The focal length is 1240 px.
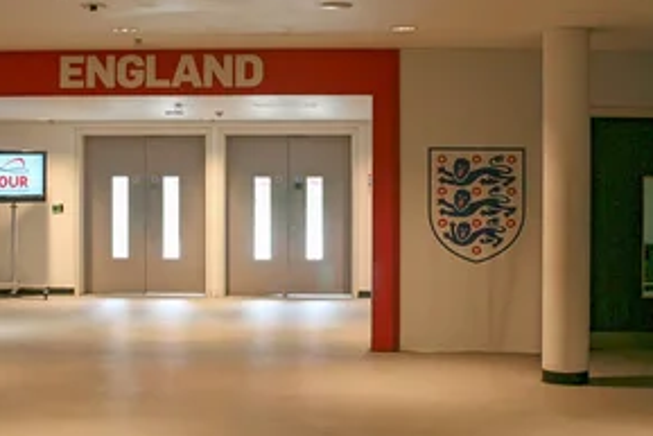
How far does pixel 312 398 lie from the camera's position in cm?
846

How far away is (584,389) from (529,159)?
262cm

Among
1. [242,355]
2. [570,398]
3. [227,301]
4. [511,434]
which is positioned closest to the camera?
[511,434]

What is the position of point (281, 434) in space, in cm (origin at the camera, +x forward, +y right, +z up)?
(720, -26, -127)

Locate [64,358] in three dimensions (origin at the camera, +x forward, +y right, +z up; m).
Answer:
(10.47, -2.22, -1.19)

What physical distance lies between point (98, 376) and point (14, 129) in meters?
8.14

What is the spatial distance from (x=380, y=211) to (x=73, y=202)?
277 inches

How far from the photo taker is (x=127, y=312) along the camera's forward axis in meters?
14.4

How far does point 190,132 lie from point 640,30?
27.2 feet

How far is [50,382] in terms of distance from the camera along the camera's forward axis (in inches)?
360

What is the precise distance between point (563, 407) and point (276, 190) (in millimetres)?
9007

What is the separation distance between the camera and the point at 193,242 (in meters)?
16.8

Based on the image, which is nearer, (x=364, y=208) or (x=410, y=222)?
(x=410, y=222)

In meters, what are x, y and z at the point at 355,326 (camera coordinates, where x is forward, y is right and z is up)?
(13.07, 0.31, -1.14)

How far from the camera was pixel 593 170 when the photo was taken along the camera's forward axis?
11.2 meters

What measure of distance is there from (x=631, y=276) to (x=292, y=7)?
4.42 metres

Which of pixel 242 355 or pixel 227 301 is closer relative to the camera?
pixel 242 355

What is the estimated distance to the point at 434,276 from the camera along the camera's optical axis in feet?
35.8

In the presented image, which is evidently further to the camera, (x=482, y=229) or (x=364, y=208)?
(x=364, y=208)

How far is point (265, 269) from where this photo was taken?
16827 millimetres

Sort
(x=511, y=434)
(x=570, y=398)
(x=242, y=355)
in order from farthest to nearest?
(x=242, y=355), (x=570, y=398), (x=511, y=434)

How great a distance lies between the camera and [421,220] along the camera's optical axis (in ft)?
35.8

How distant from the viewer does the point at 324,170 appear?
16.8 meters
